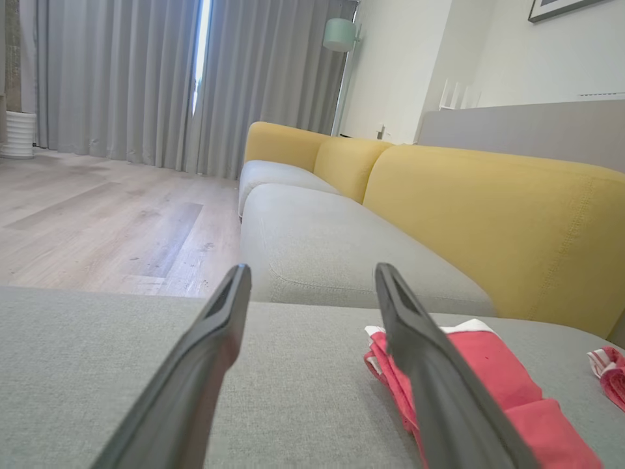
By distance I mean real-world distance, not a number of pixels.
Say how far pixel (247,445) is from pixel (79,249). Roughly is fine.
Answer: 1.35 metres
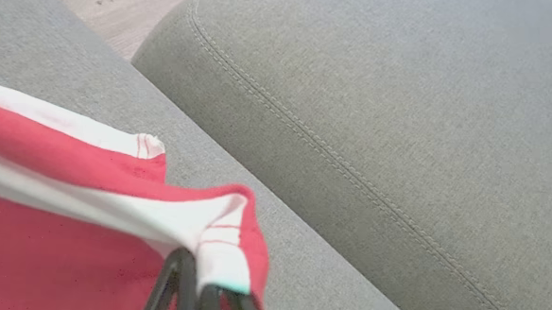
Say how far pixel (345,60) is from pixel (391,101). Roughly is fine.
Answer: 0.06 metres
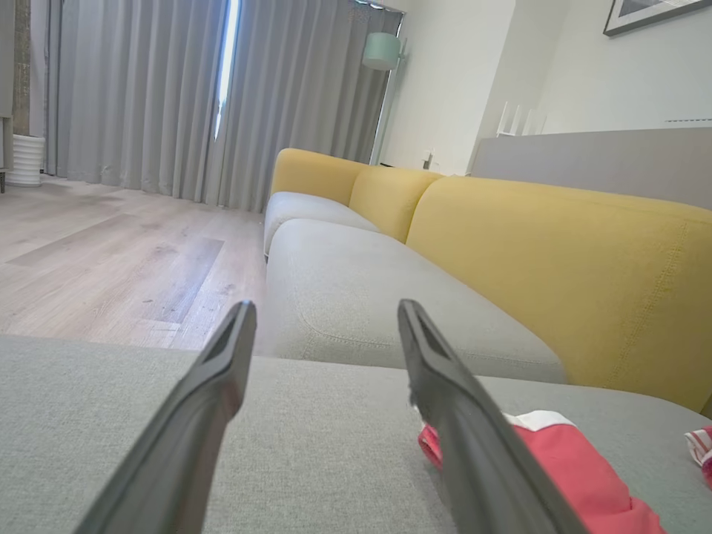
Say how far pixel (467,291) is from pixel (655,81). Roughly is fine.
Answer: 1.09 metres
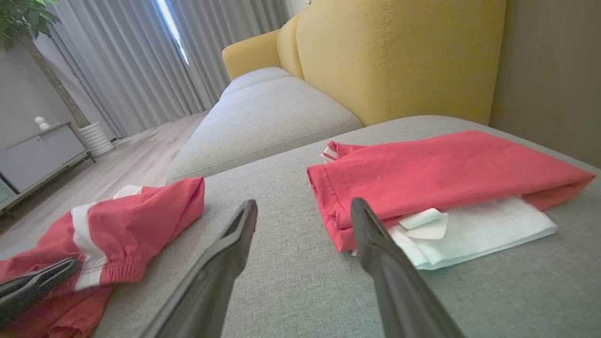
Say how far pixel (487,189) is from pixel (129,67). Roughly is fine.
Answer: 4.01 metres
